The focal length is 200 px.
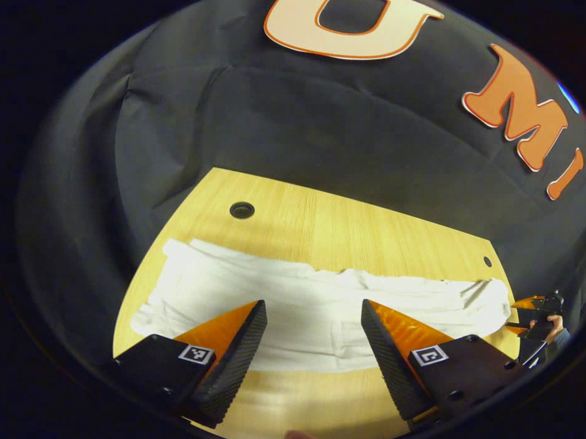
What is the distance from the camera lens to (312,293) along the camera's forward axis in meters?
0.32

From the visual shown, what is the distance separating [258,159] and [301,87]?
0.24 metres

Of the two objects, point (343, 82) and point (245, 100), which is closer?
point (343, 82)

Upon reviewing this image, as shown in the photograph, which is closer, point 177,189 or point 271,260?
point 271,260

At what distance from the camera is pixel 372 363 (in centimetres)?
21.8

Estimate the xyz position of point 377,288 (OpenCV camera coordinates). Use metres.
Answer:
(0.164, 0.156, 0.345)

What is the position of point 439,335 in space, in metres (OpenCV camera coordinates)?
(0.079, 0.074, 0.069)

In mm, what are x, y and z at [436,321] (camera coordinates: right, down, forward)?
(297, 250, 285)

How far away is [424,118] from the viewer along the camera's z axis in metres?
0.28

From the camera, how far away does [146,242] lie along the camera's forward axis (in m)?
0.49

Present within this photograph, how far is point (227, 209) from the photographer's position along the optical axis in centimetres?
43.7

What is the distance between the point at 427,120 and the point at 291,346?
1.706ft

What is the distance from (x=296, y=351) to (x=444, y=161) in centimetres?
53.2

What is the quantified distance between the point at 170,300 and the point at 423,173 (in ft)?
1.99

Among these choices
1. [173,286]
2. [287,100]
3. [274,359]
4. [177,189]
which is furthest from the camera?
[177,189]

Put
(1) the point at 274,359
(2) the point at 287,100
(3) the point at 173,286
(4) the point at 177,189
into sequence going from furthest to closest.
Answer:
(4) the point at 177,189, (2) the point at 287,100, (3) the point at 173,286, (1) the point at 274,359

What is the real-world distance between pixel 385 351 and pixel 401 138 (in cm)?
42.1

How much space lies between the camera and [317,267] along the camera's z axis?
1.221 ft

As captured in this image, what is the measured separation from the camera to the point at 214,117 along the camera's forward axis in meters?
0.38

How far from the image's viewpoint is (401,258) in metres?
0.42

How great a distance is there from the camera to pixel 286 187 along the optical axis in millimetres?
531

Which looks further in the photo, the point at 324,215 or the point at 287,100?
the point at 324,215

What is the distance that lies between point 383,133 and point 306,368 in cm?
50.3
